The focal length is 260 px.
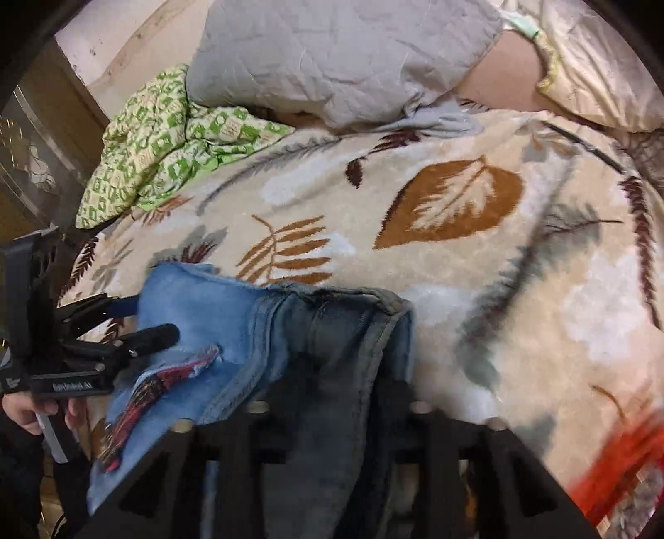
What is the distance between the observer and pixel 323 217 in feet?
0.775

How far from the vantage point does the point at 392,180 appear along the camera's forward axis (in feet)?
0.764

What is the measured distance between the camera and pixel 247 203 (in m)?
0.284

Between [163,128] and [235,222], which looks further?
[163,128]

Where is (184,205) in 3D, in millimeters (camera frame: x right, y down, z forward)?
(-246, -141, 345)

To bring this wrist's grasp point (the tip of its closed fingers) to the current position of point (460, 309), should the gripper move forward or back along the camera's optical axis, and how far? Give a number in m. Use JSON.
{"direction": "forward", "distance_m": 0.023}

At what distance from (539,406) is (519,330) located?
0.058 meters

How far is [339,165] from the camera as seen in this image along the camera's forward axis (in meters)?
0.266

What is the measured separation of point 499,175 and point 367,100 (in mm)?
177

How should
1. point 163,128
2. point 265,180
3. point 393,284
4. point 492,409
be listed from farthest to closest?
point 163,128 → point 265,180 → point 393,284 → point 492,409

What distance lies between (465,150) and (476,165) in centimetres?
2.9

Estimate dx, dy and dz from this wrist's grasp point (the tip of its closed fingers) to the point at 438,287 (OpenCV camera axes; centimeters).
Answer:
(7.1, -4.0, 4.2)

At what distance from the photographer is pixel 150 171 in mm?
366

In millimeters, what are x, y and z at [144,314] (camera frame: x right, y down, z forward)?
(-165, 19, 174)

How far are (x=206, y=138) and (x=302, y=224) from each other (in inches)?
13.26

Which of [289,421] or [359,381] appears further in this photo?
[359,381]

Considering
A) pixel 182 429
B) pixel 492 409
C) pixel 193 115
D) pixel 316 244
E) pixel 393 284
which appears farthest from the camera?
pixel 193 115

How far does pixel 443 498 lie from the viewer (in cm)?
4.3

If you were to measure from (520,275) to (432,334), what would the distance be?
80 mm

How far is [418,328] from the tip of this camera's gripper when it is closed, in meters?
0.060

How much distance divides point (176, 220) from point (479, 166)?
41.6cm

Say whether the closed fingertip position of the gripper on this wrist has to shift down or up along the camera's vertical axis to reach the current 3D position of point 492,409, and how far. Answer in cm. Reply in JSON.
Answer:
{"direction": "down", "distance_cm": 2.0}

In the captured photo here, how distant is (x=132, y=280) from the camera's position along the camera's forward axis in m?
0.295

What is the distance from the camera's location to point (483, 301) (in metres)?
0.148

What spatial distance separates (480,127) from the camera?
0.243 meters

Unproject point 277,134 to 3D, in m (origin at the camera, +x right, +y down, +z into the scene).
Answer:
(-0.095, -0.260, 0.354)

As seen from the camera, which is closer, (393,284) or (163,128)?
(393,284)
